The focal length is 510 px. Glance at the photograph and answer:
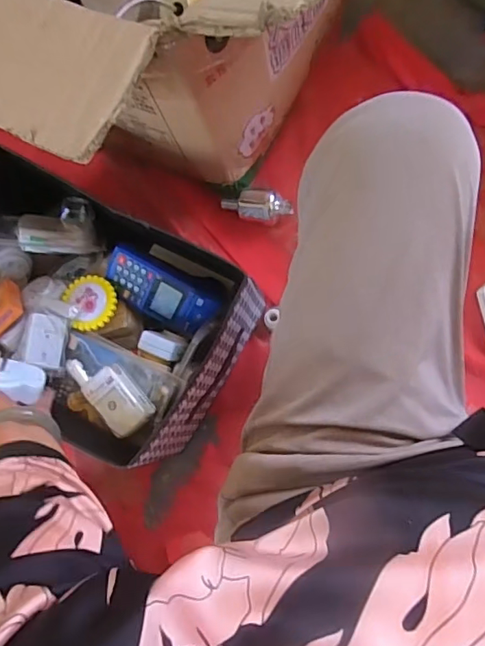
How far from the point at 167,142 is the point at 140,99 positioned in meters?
0.087

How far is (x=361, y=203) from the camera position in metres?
0.345

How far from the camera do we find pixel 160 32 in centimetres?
52.1

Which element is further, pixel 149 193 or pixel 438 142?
pixel 149 193

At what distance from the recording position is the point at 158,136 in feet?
2.399

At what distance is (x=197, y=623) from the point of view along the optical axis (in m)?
0.188

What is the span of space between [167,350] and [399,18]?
74.3 cm

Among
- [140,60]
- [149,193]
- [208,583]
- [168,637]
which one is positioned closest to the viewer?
[168,637]

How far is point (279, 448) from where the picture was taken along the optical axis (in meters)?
0.376

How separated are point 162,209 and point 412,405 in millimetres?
622

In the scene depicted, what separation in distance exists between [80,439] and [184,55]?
501 mm

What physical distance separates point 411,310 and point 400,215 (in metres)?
0.065

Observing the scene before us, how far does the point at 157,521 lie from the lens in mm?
807

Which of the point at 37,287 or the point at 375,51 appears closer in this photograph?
the point at 37,287

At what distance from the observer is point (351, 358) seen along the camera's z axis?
0.356m

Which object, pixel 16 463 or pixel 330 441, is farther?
pixel 16 463

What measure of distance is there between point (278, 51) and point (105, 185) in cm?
34.7

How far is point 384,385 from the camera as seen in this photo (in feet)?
1.166

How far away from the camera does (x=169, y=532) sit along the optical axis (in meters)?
0.816

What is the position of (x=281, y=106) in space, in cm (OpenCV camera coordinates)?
(6.0, -31.9, 78.9)

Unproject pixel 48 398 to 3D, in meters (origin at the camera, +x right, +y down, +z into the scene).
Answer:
(-0.224, 0.089, 0.598)

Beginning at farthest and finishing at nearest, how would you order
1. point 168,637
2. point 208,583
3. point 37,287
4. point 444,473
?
point 37,287 → point 444,473 → point 208,583 → point 168,637

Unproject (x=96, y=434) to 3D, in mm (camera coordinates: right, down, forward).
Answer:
(-207, 161, 727)
